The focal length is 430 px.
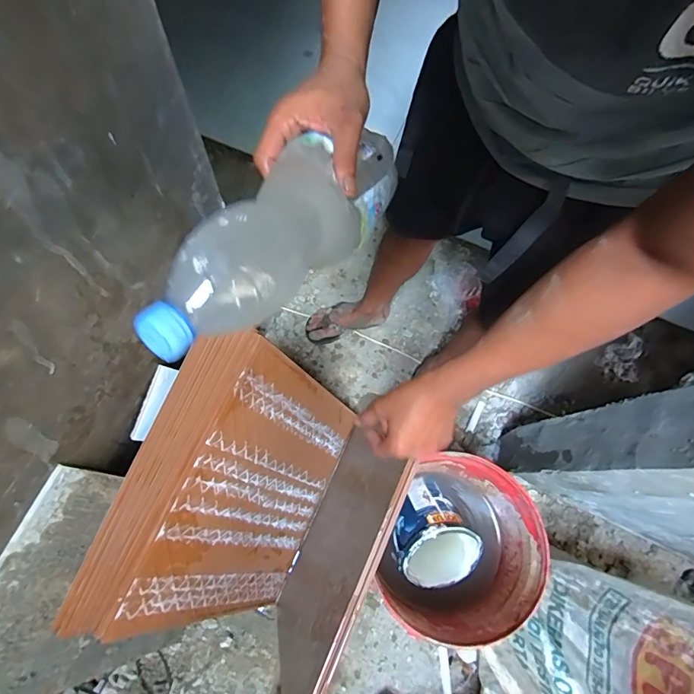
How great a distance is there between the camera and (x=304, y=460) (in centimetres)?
94.7

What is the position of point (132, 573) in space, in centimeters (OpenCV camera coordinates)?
(-32.1, 33.9, 60.4)

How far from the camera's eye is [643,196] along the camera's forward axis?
43.6cm

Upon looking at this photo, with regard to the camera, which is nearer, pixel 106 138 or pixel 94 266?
pixel 106 138

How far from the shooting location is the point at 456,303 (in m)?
1.300

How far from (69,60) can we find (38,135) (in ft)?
0.201

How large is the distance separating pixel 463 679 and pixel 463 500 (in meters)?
0.467

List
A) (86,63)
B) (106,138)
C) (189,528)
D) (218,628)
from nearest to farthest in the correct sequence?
(86,63), (106,138), (189,528), (218,628)

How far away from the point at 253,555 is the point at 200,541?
20.6 centimetres

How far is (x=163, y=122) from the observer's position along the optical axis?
1.484 feet

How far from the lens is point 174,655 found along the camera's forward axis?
3.174 ft

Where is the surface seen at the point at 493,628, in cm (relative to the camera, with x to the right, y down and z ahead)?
(24.8, 48.2, 71.3)

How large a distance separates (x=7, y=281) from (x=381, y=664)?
110.5 cm

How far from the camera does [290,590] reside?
3.166ft

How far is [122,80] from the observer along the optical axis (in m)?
0.380

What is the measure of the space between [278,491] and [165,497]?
0.295 m

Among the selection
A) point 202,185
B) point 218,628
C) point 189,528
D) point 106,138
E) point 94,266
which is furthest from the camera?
point 218,628

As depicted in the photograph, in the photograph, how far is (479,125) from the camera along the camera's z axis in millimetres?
498

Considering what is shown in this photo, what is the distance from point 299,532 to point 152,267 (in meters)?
0.753

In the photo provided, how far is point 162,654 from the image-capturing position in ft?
3.151

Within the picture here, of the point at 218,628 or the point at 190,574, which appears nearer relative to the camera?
the point at 190,574

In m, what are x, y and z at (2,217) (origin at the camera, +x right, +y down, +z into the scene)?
(-0.269, -0.100, 0.325)

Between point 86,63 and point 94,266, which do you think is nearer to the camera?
point 86,63
